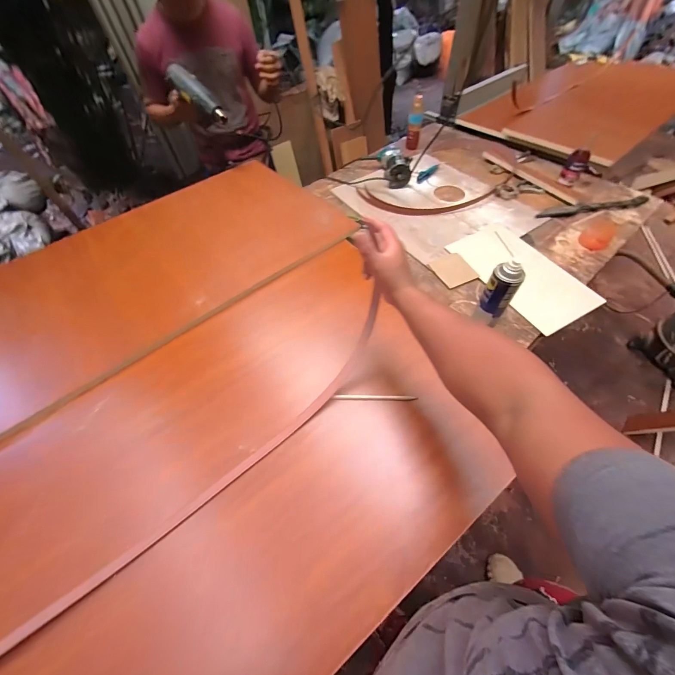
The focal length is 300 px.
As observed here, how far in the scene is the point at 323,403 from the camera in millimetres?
598

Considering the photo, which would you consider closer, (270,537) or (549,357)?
(270,537)

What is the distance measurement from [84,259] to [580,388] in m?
2.161

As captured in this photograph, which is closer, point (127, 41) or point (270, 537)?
point (270, 537)

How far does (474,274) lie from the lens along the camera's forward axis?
0.843 m

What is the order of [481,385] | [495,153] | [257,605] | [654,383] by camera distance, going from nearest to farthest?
[481,385] → [257,605] → [495,153] → [654,383]

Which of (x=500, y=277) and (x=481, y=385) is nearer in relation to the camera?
(x=481, y=385)

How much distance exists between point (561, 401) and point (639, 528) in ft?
0.440

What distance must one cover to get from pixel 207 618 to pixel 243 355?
44.8cm

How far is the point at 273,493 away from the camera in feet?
1.702

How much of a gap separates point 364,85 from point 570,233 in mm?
1774

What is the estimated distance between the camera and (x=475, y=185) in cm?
111.6

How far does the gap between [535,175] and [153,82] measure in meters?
1.487

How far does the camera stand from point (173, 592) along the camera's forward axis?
44.3 centimetres

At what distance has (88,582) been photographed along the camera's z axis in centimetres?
45.1

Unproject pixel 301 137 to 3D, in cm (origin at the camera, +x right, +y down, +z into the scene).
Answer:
(-25.1, -138.2, 207.3)

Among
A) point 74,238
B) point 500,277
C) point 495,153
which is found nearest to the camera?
point 500,277

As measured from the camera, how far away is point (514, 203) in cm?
103.3

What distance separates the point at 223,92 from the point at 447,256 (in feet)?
3.588

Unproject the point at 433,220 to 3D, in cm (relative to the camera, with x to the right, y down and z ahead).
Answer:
(32.2, -39.5, 101.0)

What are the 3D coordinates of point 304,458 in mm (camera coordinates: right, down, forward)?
(-60, 222, 547)

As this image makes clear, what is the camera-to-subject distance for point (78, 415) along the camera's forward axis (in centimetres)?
61.4

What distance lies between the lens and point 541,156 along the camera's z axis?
46.62 inches
